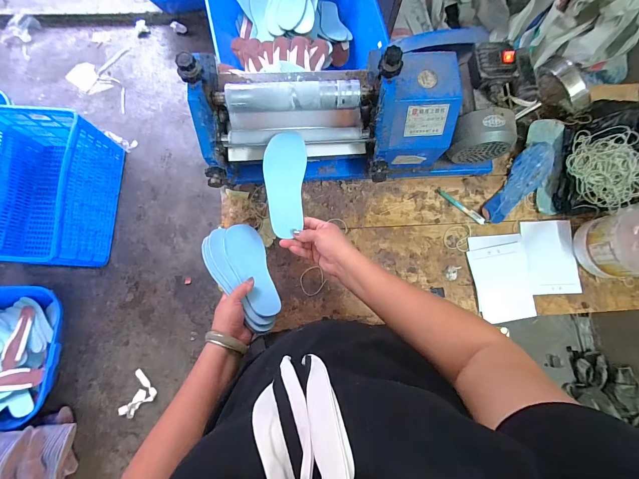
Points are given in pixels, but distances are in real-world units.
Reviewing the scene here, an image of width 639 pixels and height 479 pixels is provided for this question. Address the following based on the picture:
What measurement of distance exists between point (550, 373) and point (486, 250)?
41.75 inches

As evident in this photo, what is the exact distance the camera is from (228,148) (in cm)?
65.1

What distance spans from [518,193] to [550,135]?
154 mm

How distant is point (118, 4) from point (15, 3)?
0.495 meters

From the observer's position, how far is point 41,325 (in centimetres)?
119.8

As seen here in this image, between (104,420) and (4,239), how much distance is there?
2.865 feet

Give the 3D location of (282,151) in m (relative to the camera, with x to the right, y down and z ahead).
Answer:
(-0.072, -0.173, 0.594)

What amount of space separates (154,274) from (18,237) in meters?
0.612

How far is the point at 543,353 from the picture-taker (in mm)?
1376

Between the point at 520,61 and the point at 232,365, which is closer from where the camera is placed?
the point at 232,365

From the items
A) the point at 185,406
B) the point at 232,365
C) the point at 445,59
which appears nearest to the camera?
the point at 185,406

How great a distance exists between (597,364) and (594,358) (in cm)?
2.1

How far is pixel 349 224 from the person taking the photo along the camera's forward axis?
73.7cm

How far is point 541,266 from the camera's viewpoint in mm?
720

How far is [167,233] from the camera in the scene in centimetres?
140.2

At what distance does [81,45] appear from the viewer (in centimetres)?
155.7

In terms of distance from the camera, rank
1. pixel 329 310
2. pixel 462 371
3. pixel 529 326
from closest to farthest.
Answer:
1. pixel 462 371
2. pixel 329 310
3. pixel 529 326

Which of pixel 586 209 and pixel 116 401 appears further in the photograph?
pixel 116 401

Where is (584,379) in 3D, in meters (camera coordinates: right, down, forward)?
(1.135, 0.598, 1.294)

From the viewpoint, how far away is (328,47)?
0.980m

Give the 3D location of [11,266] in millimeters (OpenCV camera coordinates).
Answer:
(-1384, 122, 1357)

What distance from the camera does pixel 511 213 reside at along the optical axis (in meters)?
0.754
